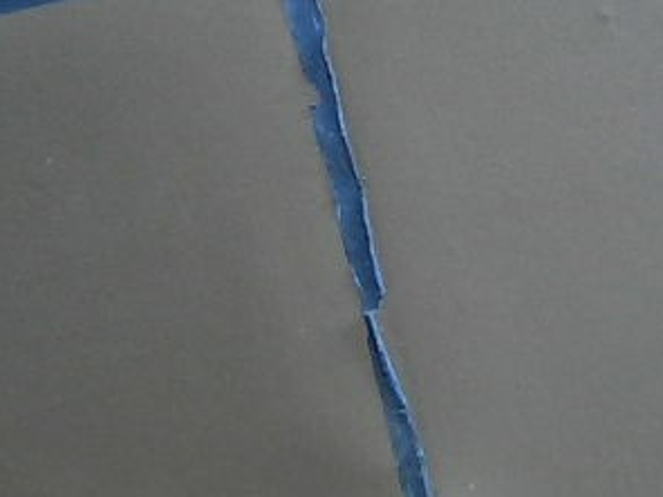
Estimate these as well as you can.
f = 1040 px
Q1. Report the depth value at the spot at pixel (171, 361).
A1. approx. 282 mm

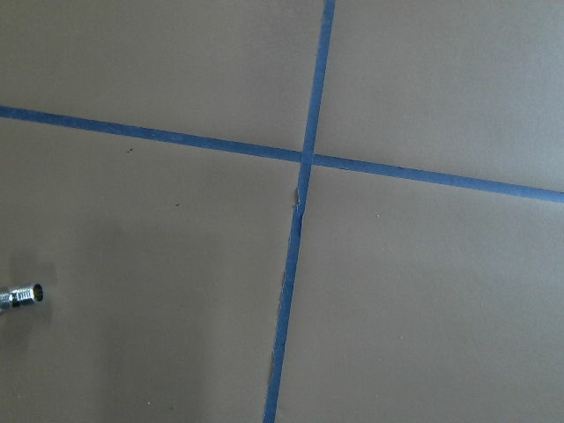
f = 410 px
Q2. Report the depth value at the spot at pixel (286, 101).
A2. approx. 376 mm

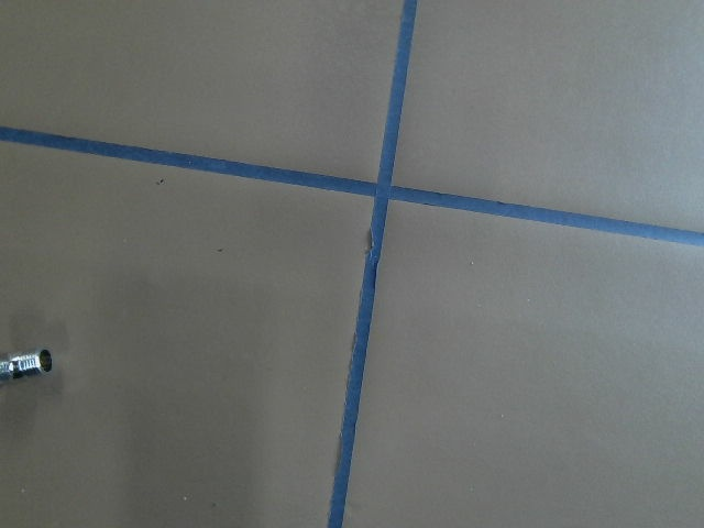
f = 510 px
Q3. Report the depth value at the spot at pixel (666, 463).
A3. approx. 373 mm

